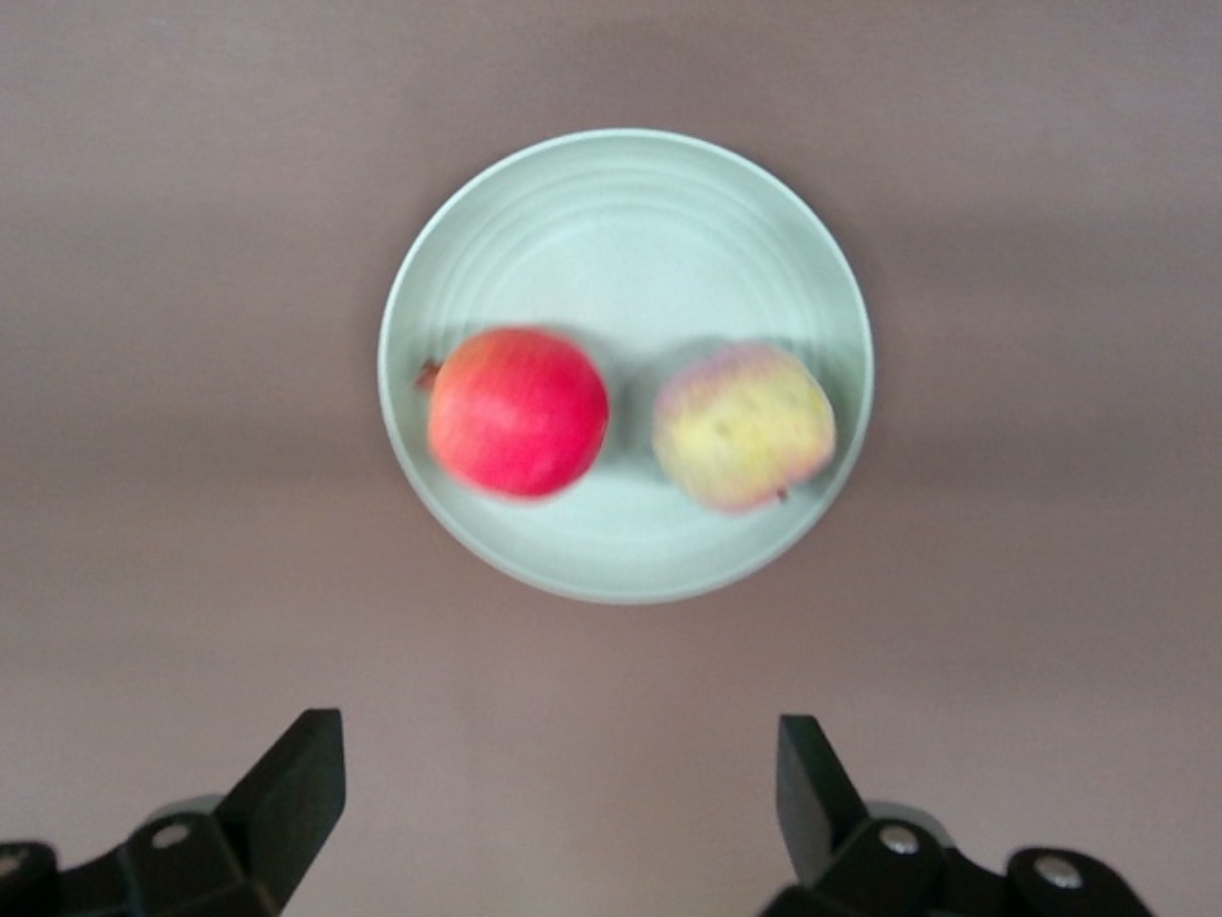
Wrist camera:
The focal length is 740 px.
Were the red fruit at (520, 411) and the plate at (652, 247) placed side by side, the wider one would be the plate.
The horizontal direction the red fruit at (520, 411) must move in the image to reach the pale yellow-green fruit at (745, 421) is right.
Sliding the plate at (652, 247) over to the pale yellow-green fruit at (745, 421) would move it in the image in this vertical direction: down.
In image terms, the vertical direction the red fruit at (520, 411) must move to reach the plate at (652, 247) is up.
